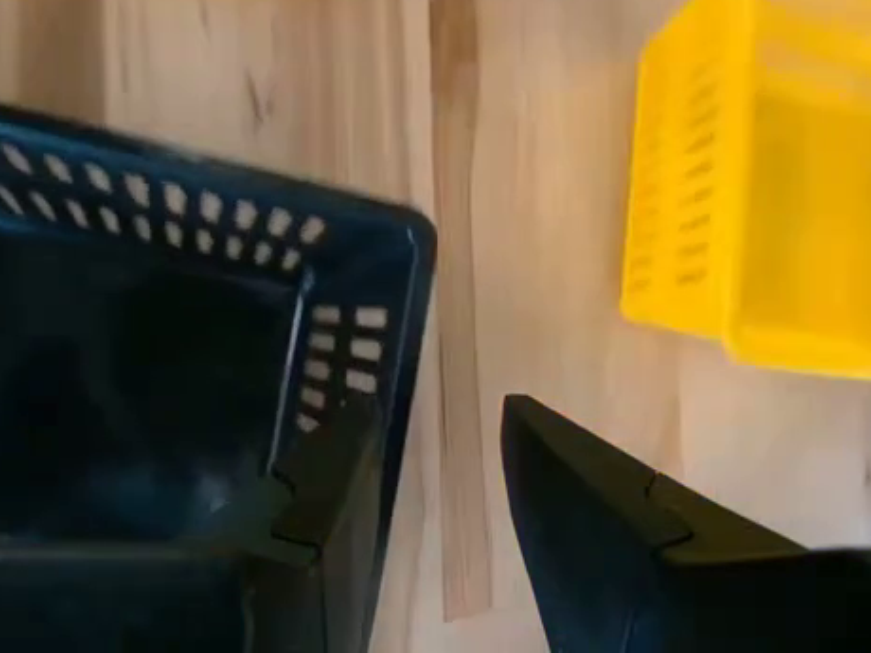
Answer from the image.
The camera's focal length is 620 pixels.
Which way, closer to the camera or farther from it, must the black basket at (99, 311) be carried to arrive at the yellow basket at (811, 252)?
farther
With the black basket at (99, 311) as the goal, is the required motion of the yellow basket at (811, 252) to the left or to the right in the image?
left
